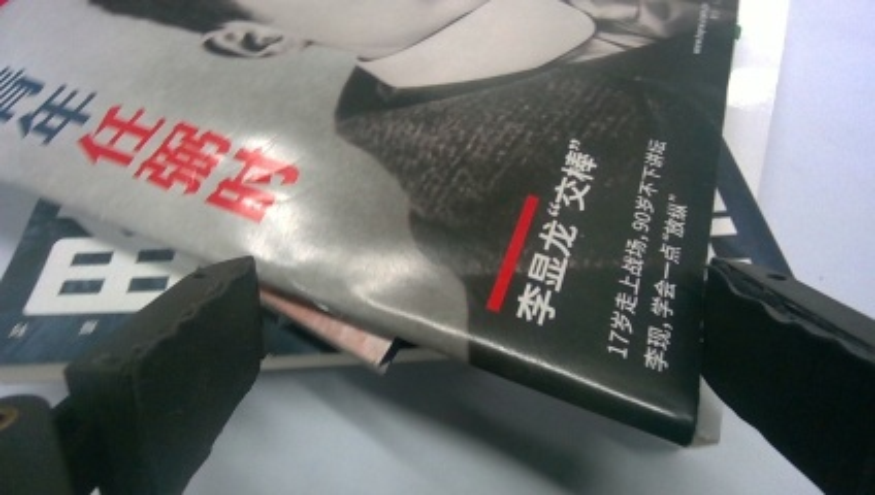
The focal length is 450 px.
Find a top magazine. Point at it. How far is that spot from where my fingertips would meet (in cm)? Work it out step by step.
Where the fingertips would meet: at (472, 272), depth ≈ 11.2 cm
Top magazine: at (448, 155), depth ≈ 9.8 cm
Forward = object depth - fingertip depth = 9.8 - 11.2 = -1.4 cm
Right of the fingertips ≈ -0.6 cm
Down from the fingertips ≈ -2.6 cm
Distance = √(forward² + right² + down²) = √((-1.4)² + (-0.6)² + (-2.6)²) = 3.0 cm
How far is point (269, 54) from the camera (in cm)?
11.7
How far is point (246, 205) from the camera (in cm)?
9.2
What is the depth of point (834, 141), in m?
0.161
